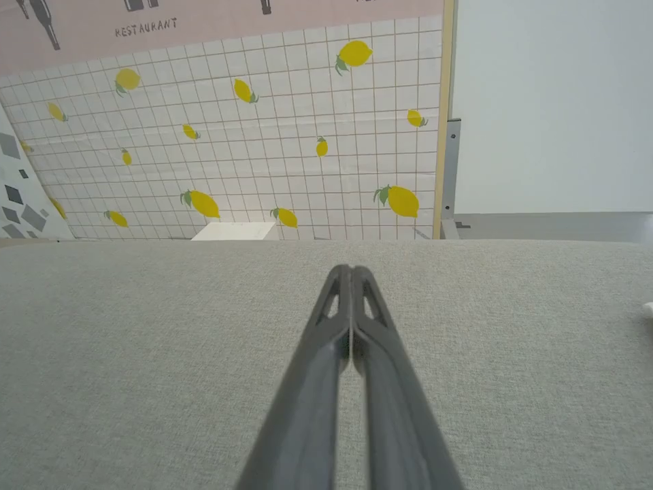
Measured from the camera, pixel [400, 252] is 383 mm away.
Measured from the camera, pixel [456, 203] is 1054 mm away.
Measured from the camera, pixel [26, 96] is 968 mm away.
Measured from the camera, pixel [519, 47] is 806 mm away.
Measured from the camera, pixel [233, 126] is 888 mm away.
Measured from the camera, pixel [180, 40] is 801 mm away.
Measured from the camera, pixel [229, 20] is 757 mm away.
The distance from pixel [229, 20] to pixel [519, 47] is 708 mm.
